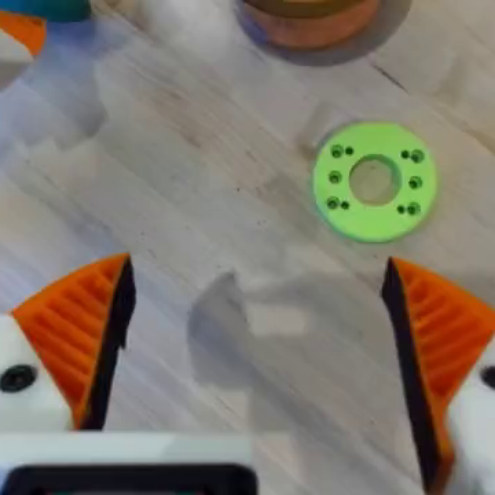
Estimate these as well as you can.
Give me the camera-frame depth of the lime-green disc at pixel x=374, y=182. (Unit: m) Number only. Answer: 0.38
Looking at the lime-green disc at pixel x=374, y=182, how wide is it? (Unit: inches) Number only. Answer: 4
